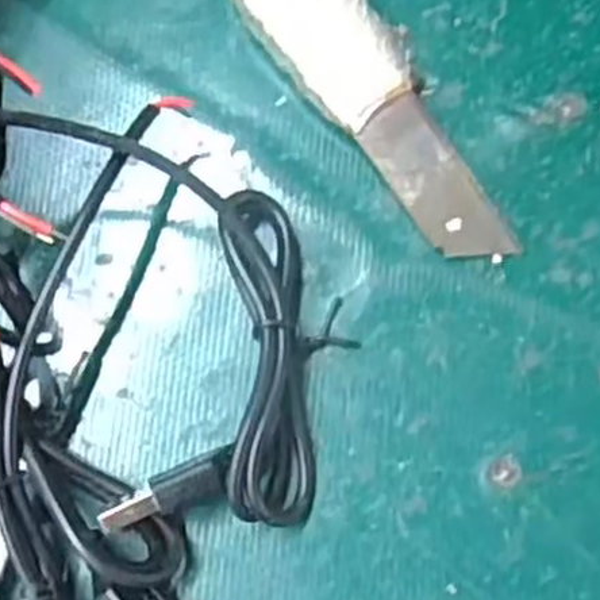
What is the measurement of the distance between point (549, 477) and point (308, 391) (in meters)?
0.06

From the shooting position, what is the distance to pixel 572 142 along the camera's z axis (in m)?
0.24

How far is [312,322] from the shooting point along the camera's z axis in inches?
8.97

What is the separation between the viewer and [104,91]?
0.806 ft

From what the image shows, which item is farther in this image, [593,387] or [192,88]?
[192,88]

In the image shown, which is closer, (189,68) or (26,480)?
(26,480)

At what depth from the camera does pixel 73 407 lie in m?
0.23

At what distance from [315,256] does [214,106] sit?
4.7cm

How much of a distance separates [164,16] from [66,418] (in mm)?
104

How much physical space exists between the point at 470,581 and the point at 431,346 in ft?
0.18

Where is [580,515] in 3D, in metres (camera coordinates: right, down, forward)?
(0.063, 0.049, 0.215)

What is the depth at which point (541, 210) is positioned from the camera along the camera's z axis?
0.23 metres

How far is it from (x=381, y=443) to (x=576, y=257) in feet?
0.21

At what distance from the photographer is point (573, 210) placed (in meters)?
0.23

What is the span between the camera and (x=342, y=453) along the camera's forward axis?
0.22 meters

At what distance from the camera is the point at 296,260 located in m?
0.23

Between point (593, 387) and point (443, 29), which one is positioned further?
point (443, 29)

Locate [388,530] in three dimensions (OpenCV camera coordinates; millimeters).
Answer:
(20, 52, 216)

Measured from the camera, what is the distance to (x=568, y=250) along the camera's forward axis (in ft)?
0.75

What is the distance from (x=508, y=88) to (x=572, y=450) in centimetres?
8.9

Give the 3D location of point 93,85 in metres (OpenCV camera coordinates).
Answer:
(-0.051, -0.053, 0.247)
